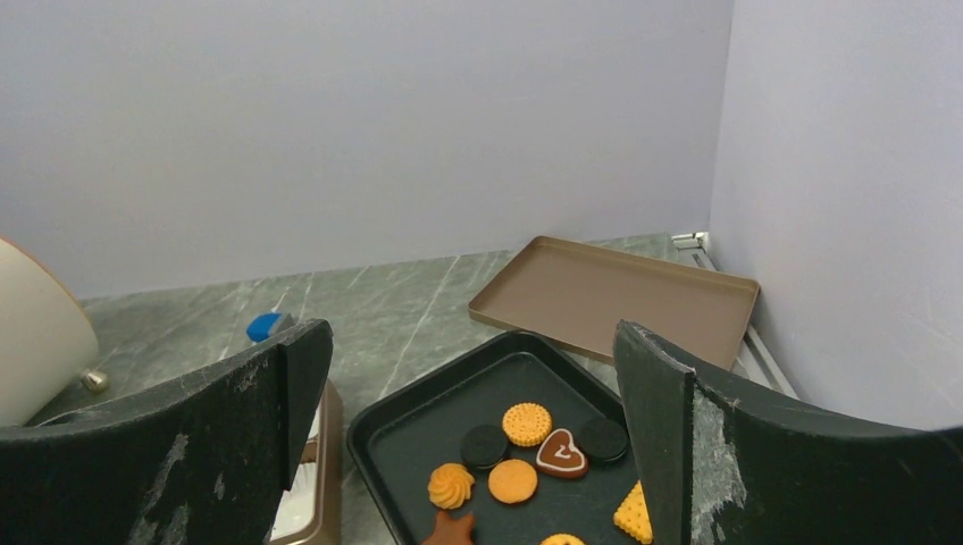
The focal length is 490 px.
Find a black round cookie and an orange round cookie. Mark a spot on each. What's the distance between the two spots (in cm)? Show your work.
Black round cookie: at (483, 442), depth ≈ 47.4 cm
Orange round cookie: at (526, 420), depth ≈ 48.7 cm
Difference in the image plane ≈ 4.6 cm
Depth difference = 48.7 - 47.4 = 1.3 cm
Straight-line distance = √(difference in the image plane² + depth difference²) = √(4.6² + 1.3²) = 4.8 cm
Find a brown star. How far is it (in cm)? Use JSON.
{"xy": [462, 525], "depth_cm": 40.6}
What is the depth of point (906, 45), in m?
0.333
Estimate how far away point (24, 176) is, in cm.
72.0
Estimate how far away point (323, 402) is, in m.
0.492
